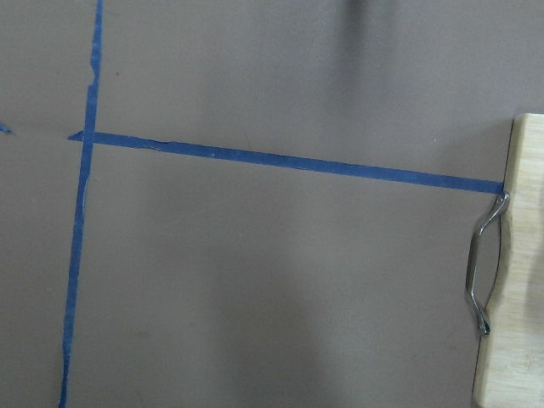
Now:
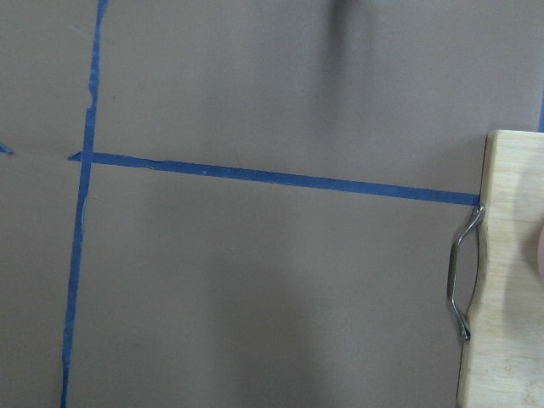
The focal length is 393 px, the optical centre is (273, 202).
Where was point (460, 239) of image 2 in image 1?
[481, 229]
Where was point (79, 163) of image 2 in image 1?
[80, 143]
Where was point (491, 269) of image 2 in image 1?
[514, 261]
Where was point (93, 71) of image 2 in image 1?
[95, 46]
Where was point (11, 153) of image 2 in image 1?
[9, 132]
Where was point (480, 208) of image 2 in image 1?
[505, 197]
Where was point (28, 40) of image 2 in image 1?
[26, 11]
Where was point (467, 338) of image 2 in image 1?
[485, 332]
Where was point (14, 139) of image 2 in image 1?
[12, 117]
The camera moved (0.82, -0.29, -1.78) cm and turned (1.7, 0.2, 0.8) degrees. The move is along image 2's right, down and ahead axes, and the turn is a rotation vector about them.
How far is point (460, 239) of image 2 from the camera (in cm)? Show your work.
In image 1: (481, 229)
Lens distortion: small
Without the rotation = (481, 229) rotated by (-1.7, -0.2, -0.8) degrees = (480, 238)
Disparity in x = 480 - 460 = 20 px
Pixels from centre = 480 - 273 = 207 px
Depth = (focal length * move right - pixels from centre * move ahead) / disparity = (393 * 0.82 - 207 * (-1.78)) / 20 = (322.26 - (-368.46)) / 20 = 690.72 / 20 = 34.5 cm
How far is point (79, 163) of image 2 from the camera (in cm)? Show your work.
In image 1: (80, 143)
Lens distortion: small
Without the rotation = (80, 143) rotated by (-1.7, -0.2, -0.8) degrees = (78, 157)
Disparity in y = 157 - 163 = -6 px, too small to triangulate
Depth ≈ 36.9 cm
